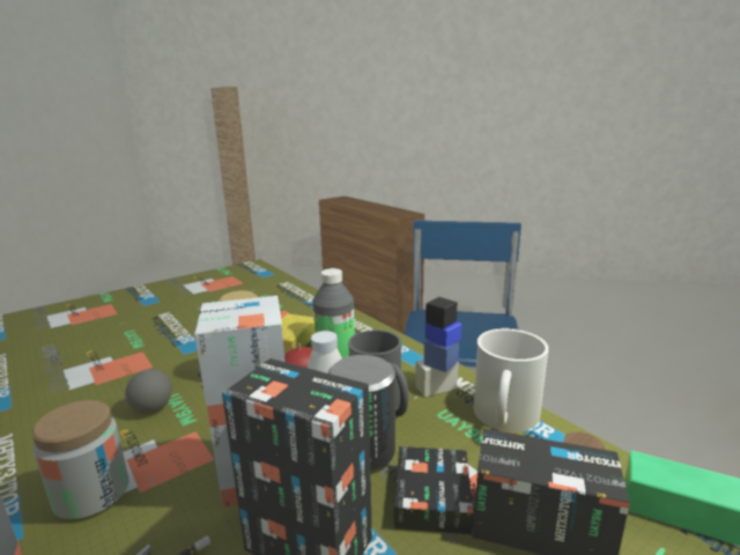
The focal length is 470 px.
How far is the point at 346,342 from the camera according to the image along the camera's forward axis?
72.4cm

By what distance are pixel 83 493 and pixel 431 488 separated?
1.102ft

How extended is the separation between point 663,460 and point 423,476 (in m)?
0.24

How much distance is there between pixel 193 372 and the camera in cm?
72.7

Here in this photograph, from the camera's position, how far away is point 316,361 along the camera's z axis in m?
0.56

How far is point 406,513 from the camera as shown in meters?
0.44

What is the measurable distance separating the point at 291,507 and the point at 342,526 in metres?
0.04

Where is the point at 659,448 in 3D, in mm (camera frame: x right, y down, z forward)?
(1141, 672, 1867)

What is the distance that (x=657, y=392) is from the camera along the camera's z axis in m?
2.22

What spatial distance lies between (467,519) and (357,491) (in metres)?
0.12

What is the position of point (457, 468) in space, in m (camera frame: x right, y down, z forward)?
(0.089, 0.196, 0.485)

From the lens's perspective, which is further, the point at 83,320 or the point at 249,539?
the point at 83,320

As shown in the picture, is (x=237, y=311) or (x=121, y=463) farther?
(x=121, y=463)

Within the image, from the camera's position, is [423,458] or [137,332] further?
[137,332]

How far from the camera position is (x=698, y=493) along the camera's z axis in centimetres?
43.5

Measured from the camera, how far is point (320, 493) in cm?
35.9

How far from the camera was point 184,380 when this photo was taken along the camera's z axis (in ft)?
2.31
